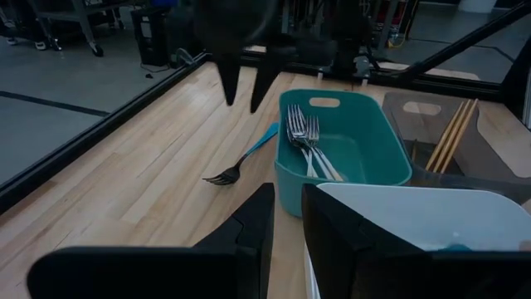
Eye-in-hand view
Check the distance from my fingertips to the teal tray at pixel [362, 149].
34.6 centimetres.

Check the distance from my fingertips to the blue-handled utensil at pixel [227, 178].
27.1 centimetres.

